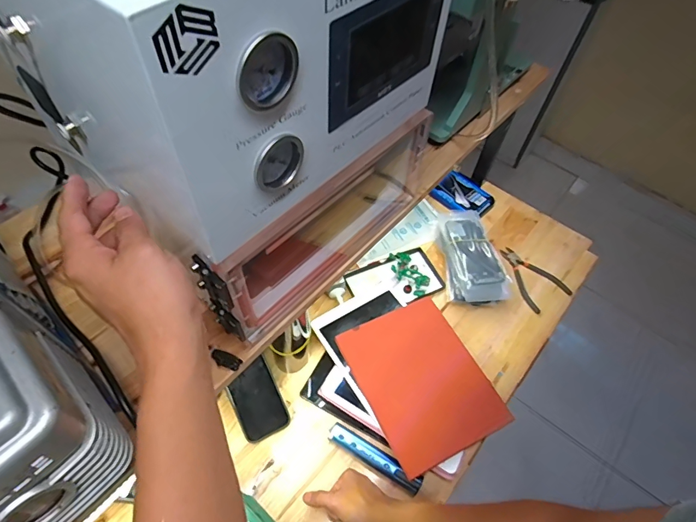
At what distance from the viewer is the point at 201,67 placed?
8.41 inches

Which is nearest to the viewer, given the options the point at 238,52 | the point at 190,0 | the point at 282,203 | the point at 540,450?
the point at 190,0

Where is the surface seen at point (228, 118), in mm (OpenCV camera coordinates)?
(-70, -83, 246)

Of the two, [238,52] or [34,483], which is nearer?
[238,52]

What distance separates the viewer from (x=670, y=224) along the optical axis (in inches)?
67.76

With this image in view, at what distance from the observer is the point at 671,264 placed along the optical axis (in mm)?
1589

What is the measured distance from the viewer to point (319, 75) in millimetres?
285

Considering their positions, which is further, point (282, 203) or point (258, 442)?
point (258, 442)

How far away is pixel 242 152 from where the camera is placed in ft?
0.893

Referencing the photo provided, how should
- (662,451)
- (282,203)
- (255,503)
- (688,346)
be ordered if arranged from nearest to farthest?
(282,203) < (255,503) < (688,346) < (662,451)

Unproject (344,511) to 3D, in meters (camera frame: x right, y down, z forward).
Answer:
(-0.004, 0.327, 0.554)

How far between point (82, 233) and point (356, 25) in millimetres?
228

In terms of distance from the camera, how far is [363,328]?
2.408ft

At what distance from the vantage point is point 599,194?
1871mm

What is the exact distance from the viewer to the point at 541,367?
6.901 feet

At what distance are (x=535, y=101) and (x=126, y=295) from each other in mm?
1809

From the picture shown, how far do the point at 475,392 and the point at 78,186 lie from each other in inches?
24.06

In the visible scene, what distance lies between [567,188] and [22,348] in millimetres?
2096

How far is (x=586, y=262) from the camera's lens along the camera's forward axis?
85.5 cm

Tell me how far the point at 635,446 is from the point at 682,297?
804 mm

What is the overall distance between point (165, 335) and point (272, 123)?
15.1 cm

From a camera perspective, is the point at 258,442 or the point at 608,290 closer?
the point at 258,442

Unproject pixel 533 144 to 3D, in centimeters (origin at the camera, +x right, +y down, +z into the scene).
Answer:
(82.0, -51.3, 187.8)
